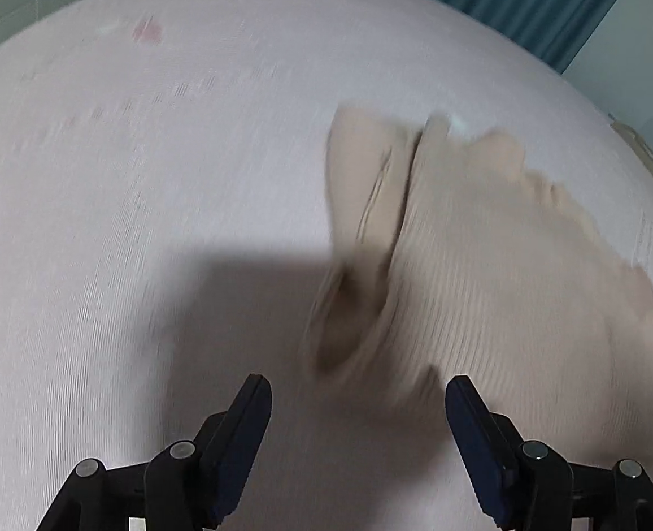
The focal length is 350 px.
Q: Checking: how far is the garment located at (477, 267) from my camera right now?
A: ~0.196 m
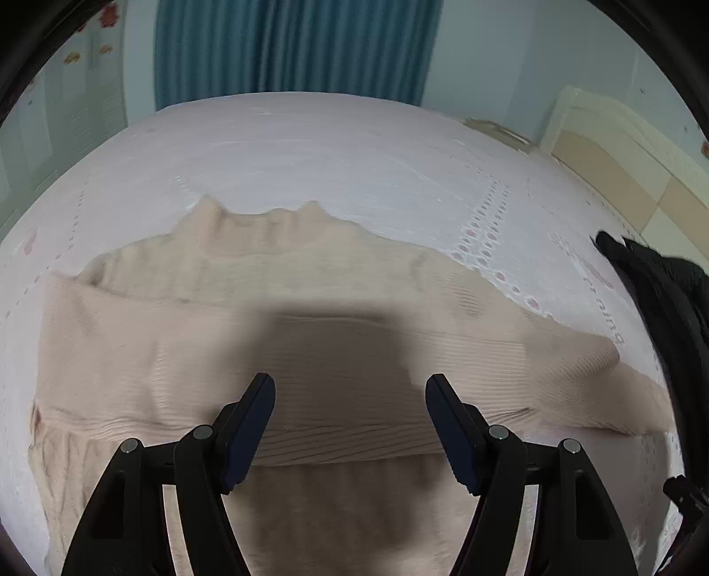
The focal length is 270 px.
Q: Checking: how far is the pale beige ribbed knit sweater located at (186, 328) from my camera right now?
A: ~0.177 m
